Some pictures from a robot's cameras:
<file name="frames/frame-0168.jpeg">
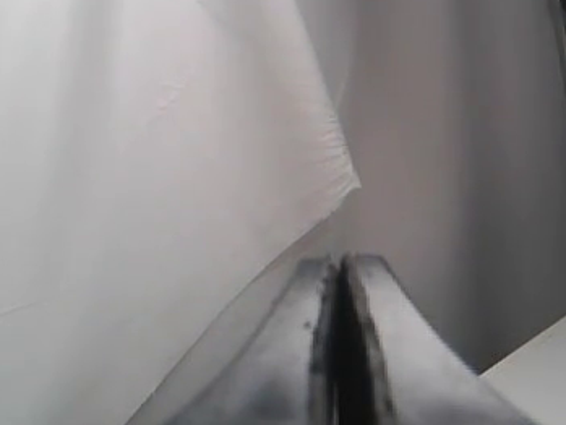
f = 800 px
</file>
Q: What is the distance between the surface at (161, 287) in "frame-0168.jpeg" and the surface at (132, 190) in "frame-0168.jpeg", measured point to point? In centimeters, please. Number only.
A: 11.0
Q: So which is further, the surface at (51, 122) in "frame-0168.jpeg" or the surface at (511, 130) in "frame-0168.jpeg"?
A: surface at (511, 130) in "frame-0168.jpeg"
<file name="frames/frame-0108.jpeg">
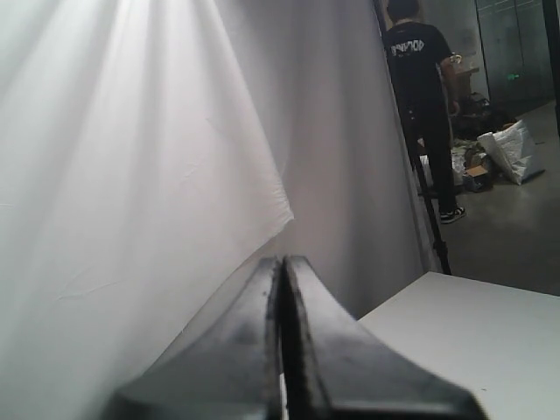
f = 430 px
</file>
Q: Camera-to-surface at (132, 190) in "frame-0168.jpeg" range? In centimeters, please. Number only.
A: 84.7
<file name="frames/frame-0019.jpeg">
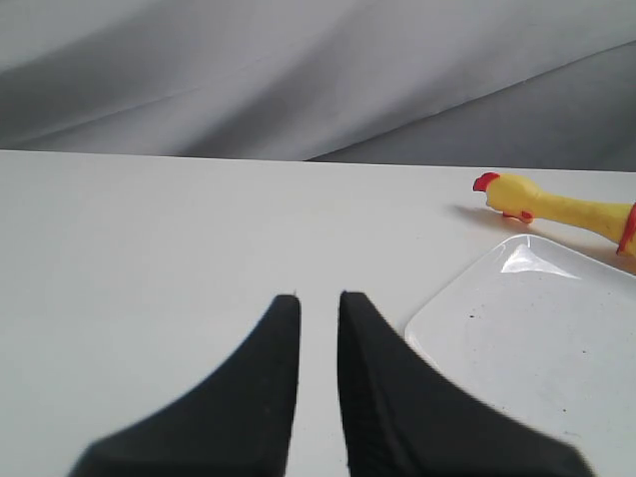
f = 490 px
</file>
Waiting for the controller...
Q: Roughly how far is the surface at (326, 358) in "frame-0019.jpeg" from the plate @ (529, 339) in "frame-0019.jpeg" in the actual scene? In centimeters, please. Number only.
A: 15.9
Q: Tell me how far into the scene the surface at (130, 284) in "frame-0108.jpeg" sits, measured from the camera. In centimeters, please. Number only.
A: 79.6
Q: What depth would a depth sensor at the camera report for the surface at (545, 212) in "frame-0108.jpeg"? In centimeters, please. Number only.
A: 242.2
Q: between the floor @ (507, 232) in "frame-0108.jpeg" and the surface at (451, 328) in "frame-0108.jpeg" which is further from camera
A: floor @ (507, 232) in "frame-0108.jpeg"
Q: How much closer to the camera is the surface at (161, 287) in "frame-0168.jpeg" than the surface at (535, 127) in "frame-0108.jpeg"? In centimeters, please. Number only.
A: 267.2
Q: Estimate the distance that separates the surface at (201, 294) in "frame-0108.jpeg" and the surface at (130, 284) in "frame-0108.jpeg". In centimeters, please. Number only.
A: 14.4
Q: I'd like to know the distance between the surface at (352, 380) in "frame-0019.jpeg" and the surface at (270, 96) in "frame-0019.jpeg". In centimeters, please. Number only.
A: 78.3
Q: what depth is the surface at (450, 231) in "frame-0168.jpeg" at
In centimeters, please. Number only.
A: 104.8
